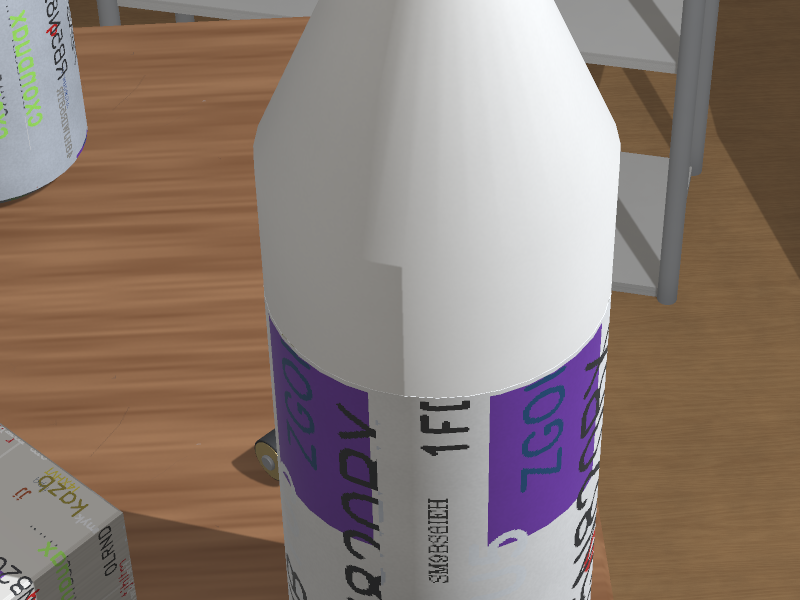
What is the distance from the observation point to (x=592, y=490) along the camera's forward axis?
0.496m

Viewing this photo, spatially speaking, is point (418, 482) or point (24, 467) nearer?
point (418, 482)

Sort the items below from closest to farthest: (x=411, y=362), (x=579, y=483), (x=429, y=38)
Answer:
1. (x=429, y=38)
2. (x=411, y=362)
3. (x=579, y=483)

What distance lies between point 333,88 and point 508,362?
0.068 meters

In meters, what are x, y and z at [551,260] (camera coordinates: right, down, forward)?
(0.030, -0.008, 0.425)

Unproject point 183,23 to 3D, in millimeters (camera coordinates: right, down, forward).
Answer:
(-80, -102, 793)

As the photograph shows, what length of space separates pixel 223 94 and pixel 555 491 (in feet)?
1.062

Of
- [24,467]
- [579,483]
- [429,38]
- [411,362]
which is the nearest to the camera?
[429,38]

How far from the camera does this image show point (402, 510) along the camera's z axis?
0.466 m

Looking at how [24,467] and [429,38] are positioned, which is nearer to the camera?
[429,38]

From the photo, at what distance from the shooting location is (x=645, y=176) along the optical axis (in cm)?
211.9

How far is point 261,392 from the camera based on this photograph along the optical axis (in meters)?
0.653

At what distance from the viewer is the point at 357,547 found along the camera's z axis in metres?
0.480

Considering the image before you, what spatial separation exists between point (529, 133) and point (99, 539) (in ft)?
0.554

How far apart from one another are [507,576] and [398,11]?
0.146m

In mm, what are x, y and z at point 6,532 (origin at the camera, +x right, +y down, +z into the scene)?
(-94, 56, 515)

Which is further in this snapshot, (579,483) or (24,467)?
(24,467)

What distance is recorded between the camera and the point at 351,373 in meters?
0.442

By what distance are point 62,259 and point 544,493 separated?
273 millimetres

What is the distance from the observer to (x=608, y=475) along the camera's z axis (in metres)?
1.845

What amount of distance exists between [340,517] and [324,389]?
0.039 m

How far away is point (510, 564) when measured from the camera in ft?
1.582

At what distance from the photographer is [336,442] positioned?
1.510 ft
